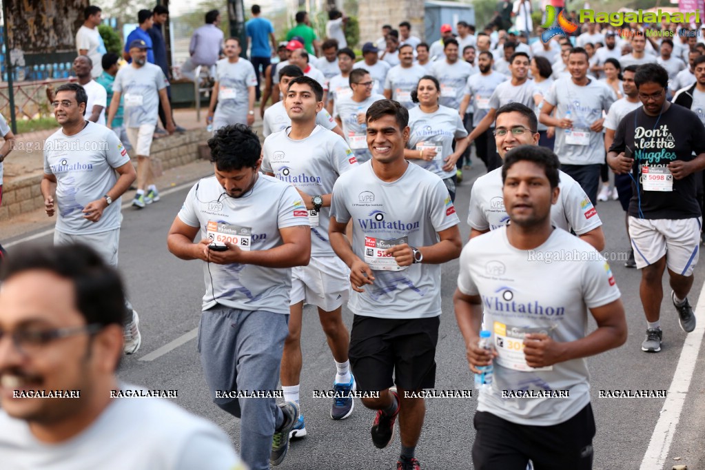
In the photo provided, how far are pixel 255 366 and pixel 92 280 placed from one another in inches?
111

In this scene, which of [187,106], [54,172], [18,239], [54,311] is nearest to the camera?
[54,311]

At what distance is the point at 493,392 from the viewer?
392cm

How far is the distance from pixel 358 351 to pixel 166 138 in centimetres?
1183

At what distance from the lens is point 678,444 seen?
556 centimetres

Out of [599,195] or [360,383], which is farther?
[599,195]

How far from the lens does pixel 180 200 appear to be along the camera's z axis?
13.8m

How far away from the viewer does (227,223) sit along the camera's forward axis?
5.00 metres

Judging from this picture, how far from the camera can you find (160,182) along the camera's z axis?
50.2 feet

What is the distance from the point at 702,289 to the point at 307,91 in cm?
457

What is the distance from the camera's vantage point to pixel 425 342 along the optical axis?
5.15m

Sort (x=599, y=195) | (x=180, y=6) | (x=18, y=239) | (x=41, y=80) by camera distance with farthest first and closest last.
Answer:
(x=180, y=6) → (x=41, y=80) → (x=599, y=195) → (x=18, y=239)

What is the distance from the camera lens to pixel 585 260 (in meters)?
3.79

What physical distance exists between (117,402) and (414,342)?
3.16 m

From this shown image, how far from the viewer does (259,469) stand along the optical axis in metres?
4.64

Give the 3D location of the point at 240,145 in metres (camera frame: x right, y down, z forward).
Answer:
(-0.58, -0.46, 4.80)

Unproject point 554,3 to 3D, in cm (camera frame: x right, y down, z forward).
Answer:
(609, -697, 2812)

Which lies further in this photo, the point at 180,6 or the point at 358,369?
the point at 180,6

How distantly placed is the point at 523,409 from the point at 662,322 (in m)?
4.74

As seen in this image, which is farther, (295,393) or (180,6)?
(180,6)

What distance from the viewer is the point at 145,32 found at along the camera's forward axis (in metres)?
15.8

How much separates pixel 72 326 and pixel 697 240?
248 inches

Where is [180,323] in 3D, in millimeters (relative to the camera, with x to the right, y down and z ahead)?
(-1522, 786, 8273)
